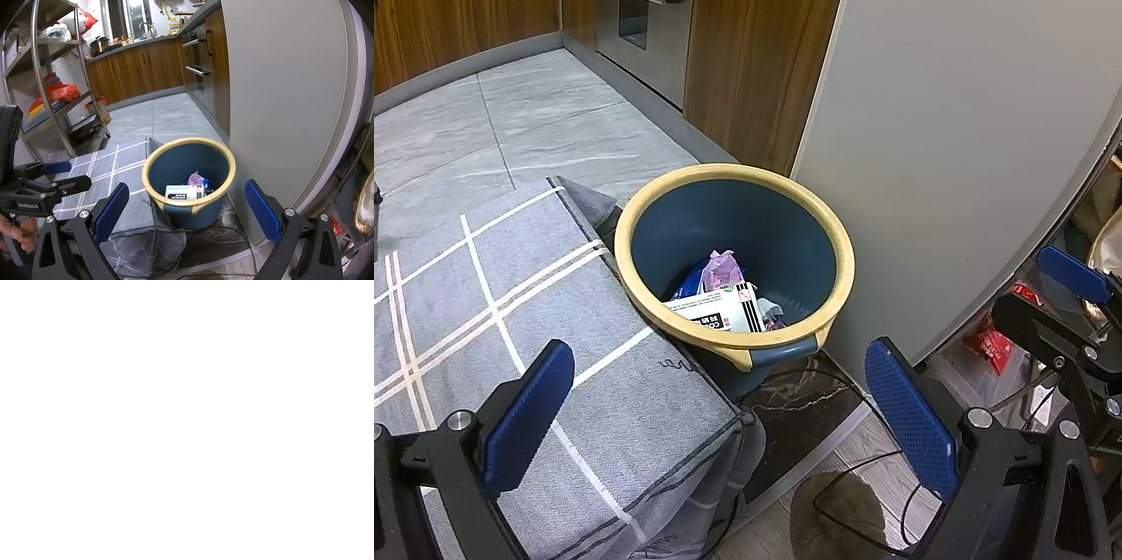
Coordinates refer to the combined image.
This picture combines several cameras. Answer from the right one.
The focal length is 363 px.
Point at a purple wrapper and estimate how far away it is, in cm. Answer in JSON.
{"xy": [722, 267], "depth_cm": 47.8}
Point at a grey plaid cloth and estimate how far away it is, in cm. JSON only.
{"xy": [488, 329], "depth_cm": 30.4}
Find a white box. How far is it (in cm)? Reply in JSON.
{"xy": [719, 309], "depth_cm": 45.3}
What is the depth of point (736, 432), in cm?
28.3
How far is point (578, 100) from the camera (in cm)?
109.0
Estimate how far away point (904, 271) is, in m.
0.405
